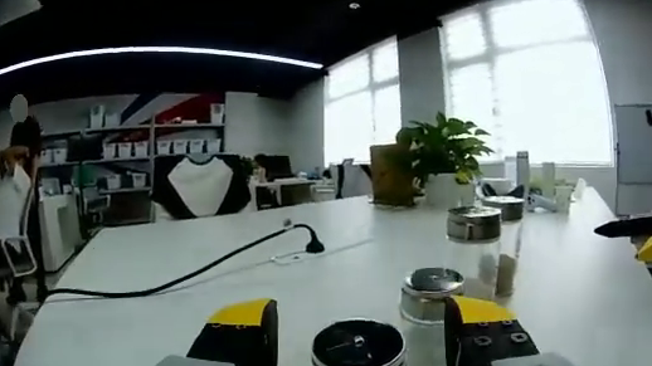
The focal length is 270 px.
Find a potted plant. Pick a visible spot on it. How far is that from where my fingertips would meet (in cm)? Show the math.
Where the fingertips would meet: at (359, 286), depth: about 12.4 cm
Potted plant: at (446, 149), depth: about 94.9 cm
Forward = object depth - fingertip depth = 94.9 - 12.4 = 82.5 cm
Right of the fingertips: about 30.6 cm
Down from the fingertips: about -18.1 cm
Distance = sqrt(forward^2 + right^2 + down^2) = sqrt(82.5^2 + 30.6^2 + (-18.1)^2) = 89.8 cm
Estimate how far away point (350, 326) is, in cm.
11.8
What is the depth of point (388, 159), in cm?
106.5
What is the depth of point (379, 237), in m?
0.603
